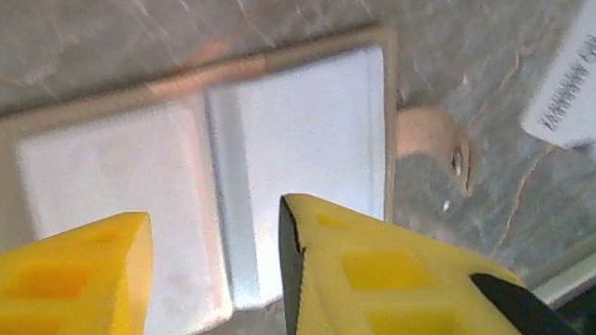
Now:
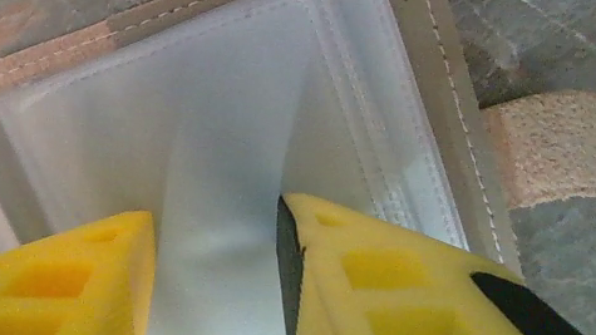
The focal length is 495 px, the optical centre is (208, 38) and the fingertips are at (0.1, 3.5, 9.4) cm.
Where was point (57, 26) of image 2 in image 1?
[235, 53]
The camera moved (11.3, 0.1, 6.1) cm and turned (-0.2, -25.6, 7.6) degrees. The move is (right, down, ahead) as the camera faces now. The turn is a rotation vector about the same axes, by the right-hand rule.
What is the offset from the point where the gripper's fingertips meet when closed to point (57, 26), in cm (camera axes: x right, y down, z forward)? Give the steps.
In image 1: (235, 53)
Lens distortion: small
Without the rotation = (235, 53) rotated by (0.2, 25.6, -7.6) degrees = (481, 33)
Disparity in x = 481 - 57 = 424 px
Pixels from centre = 481 - 208 = 273 px
Depth = (focal length · move right - pixels from centre · move ahead) / disparity = (495 · 11.3 - 273 · 6.1) / 424 = (5593.5 - 1665.3) / 424 = 3928.2 / 424 = 9.3 cm
Right of the camera = (x - centre x) · depth / focal length = (57 - 208) · 9.3 / 495 = -2.8 cm
Down from the camera = (y - centre y) · depth / focal length = (26 - 38) · 9.3 / 495 = -0.2 cm
From the fingertips = (right, down, depth) - fingertips = (-2.8, -0.2, 9.3) - (0.1, 3.5, 9.4) = (-2.9, -3.7, -0.1) cm
If I closed now, would that point be between the fingertips? no
